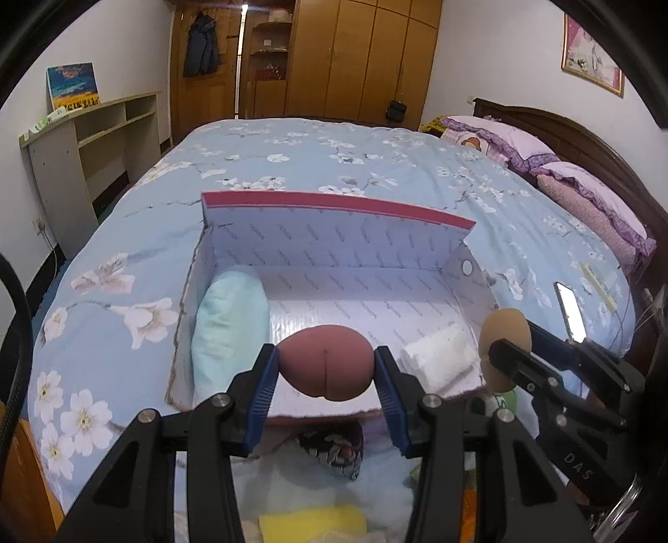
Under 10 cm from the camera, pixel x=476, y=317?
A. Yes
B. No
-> B. No
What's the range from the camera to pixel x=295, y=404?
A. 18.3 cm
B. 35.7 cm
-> A. 18.3 cm
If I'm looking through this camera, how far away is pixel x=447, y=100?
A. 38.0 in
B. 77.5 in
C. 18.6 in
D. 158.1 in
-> B. 77.5 in
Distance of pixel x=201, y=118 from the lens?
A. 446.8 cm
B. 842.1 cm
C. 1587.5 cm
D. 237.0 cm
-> D. 237.0 cm
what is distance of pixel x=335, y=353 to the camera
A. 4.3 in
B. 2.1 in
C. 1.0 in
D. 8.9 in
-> A. 4.3 in
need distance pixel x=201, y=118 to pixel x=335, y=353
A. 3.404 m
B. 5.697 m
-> A. 3.404 m
